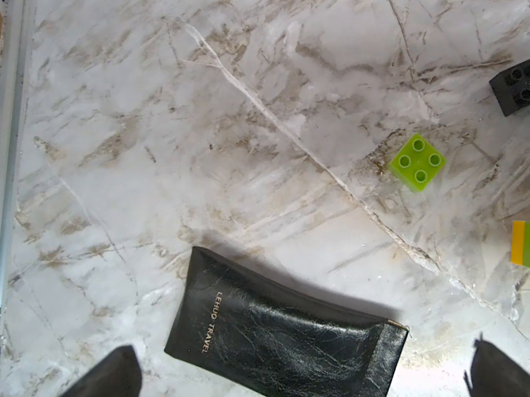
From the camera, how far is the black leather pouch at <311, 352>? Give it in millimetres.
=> 253 mm
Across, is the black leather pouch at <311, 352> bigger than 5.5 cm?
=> yes
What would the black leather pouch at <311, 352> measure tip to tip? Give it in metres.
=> 0.169 m
